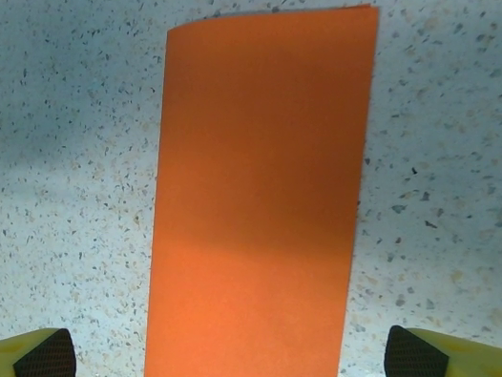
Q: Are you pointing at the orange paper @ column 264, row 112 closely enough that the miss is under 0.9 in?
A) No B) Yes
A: A
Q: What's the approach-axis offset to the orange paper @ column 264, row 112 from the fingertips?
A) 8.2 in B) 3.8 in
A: B
